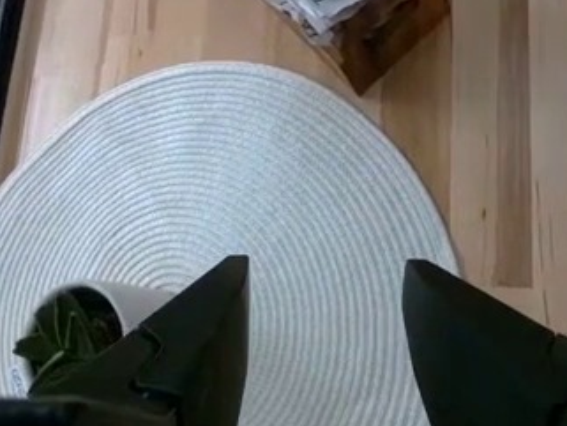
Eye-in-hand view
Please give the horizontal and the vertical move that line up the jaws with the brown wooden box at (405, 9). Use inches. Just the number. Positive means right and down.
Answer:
2.3, -1.6
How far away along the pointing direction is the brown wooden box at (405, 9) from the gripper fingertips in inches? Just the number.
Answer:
9.9
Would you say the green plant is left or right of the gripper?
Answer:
left
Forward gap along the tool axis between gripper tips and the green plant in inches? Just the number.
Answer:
6.5
